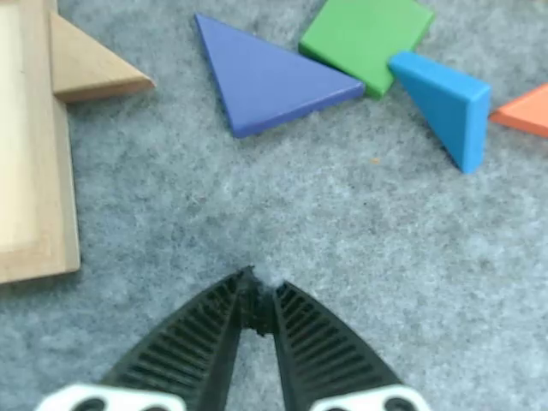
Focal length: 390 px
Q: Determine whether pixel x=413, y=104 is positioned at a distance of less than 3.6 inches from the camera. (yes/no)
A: no
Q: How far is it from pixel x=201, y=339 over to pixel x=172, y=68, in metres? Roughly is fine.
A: 0.10 metres
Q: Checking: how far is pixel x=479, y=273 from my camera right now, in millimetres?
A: 132 millimetres
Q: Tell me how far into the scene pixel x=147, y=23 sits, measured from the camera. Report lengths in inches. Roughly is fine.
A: 6 inches
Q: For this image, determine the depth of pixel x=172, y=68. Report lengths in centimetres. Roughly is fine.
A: 14 centimetres
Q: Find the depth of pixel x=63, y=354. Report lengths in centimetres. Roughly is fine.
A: 13 centimetres
